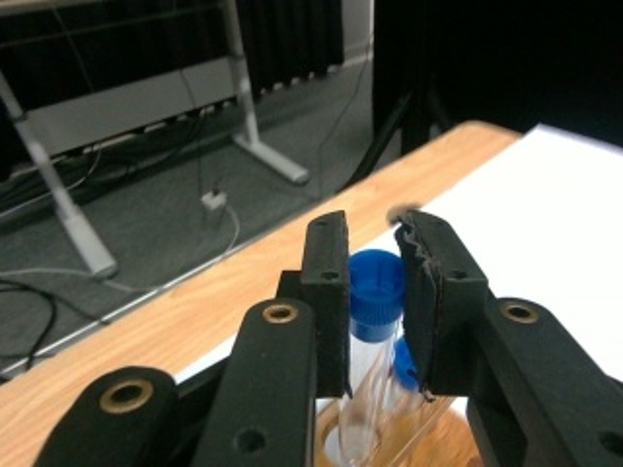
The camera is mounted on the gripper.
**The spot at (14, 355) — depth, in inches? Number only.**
43.7

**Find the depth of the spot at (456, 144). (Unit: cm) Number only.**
55.6

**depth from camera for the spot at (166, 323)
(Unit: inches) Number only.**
14.0

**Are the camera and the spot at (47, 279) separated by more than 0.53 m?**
Yes.

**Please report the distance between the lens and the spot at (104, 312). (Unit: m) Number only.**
1.201

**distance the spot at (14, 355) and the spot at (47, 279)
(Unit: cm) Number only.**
27.6

